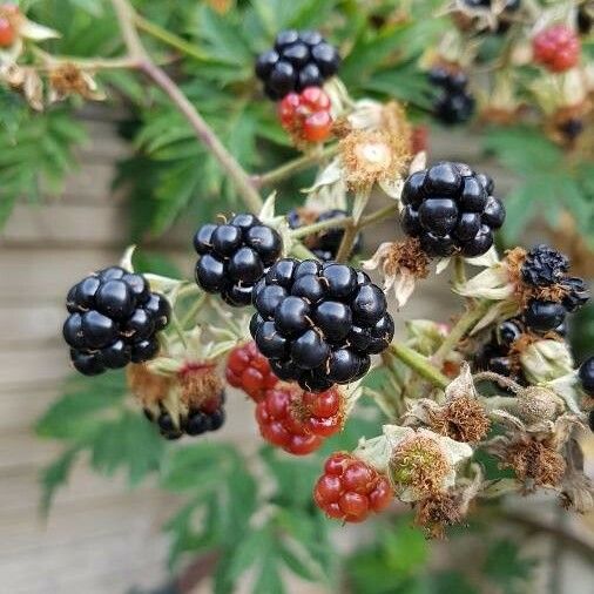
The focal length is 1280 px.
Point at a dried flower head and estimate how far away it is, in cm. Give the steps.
Position in the image: (423, 461)
Opposite edges: (390, 459), (468, 457)
Apparent size = √((468 - 390)² + (459 - 457)²) = 78 px
Actual size ≈ 1.3 cm
Depth = focal length × actual size / apparent size = 1280 × 1.3 / 78 = 21.3 cm
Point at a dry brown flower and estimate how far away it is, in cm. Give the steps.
Position in the image: (372, 157)
Opposite edges: (343, 164), (407, 148)
Apparent size = √((407 - 343)² + (164 - 148)²) = 66 px
Actual size ≈ 1.3 cm
Depth = focal length × actual size / apparent size = 1280 × 1.3 / 66 = 25.2 cm
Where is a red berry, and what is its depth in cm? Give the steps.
Position in the image: (351, 488)
Opposite edges: (318, 480), (391, 499)
Apparent size = √((391 - 318)² + (499 - 480)²) = 75 px
Actual size ≈ 1.3 cm
Depth = focal length × actual size / apparent size = 1280 × 1.3 / 75 = 22.2 cm
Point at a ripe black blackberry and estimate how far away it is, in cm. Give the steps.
Position in the image: (319, 322)
Opposite edges: (254, 298), (386, 346)
Apparent size = √((386 - 254)² + (346 - 298)²) = 140 px
Actual size ≈ 2.2 cm
Depth = focal length × actual size / apparent size = 1280 × 2.2 / 140 = 20.1 cm
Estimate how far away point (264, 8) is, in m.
0.315
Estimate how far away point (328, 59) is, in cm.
27.5
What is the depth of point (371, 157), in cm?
24.1
